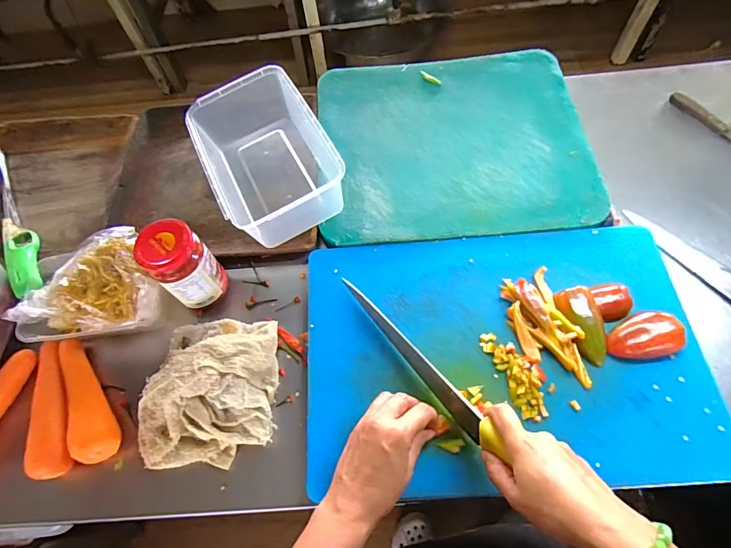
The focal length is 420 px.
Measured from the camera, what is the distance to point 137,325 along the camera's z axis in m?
0.52

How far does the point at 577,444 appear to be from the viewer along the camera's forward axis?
1.444ft

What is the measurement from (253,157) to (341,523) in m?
0.51

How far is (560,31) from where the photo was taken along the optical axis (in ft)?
6.17

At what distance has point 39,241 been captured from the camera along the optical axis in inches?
23.33

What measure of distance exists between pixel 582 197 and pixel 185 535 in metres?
1.37

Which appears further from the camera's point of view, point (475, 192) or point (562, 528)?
point (475, 192)

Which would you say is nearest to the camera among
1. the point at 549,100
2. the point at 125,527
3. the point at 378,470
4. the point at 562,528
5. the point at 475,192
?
the point at 562,528

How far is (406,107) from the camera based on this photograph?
66.8 centimetres

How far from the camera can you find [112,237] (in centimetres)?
52.6

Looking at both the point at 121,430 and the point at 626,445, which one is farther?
the point at 121,430

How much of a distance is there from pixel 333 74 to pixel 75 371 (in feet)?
1.89

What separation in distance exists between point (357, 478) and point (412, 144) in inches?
18.30

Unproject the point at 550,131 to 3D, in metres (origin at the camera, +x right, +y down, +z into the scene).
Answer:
(0.272, -0.210, 0.620)

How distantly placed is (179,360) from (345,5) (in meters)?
2.03

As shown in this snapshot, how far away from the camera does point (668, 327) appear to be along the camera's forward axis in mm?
459

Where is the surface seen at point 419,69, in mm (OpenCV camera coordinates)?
(90, -340, 696)

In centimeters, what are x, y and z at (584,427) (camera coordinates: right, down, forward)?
(23.3, 16.4, 44.8)

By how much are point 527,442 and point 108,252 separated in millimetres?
512

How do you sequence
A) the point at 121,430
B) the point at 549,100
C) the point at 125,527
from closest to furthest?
the point at 121,430 → the point at 549,100 → the point at 125,527

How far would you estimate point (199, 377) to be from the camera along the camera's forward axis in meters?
0.46

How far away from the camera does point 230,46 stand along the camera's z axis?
1.85 meters

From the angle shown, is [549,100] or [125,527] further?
[125,527]
